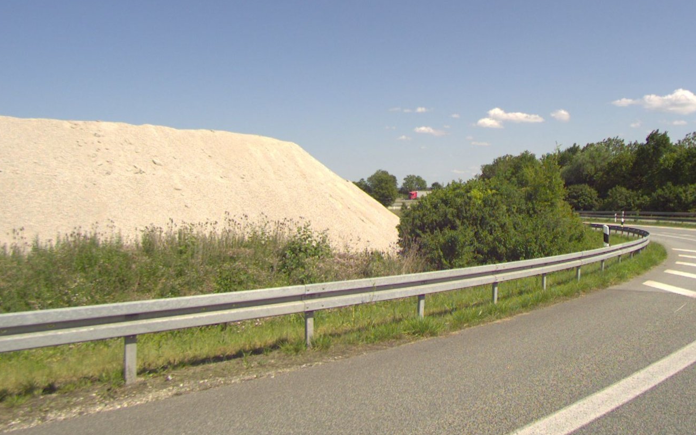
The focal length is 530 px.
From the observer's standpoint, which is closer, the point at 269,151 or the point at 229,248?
the point at 229,248

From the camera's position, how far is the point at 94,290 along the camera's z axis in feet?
45.0

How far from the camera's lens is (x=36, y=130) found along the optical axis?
32.0 m

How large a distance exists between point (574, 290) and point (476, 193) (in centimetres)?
1374

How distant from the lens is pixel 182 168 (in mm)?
33850

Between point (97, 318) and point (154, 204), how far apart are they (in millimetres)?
18619

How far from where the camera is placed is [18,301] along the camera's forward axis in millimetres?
12667

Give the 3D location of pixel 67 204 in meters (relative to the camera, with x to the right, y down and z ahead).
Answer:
(-13.95, -0.61, 27.77)

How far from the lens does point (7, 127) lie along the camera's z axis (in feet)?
103

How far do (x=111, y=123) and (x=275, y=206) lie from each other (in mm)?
11712

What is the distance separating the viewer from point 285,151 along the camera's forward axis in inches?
1596

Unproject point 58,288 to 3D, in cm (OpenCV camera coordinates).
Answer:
(-705, 168, 1362)

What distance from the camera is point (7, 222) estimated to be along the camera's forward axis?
25.5 meters

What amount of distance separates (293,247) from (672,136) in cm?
7820

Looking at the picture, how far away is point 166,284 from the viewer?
1417 centimetres

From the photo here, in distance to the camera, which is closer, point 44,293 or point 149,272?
point 44,293

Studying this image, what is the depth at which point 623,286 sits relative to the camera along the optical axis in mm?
11044

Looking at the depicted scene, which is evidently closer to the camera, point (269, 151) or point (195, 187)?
point (195, 187)

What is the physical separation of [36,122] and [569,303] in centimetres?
3304

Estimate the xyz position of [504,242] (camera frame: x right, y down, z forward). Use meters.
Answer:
(5.46, 0.84, 17.91)

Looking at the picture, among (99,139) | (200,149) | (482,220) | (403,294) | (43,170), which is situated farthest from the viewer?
(200,149)

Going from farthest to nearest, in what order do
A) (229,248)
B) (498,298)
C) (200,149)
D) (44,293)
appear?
(200,149) → (229,248) → (44,293) → (498,298)

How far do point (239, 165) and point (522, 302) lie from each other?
29.6 metres
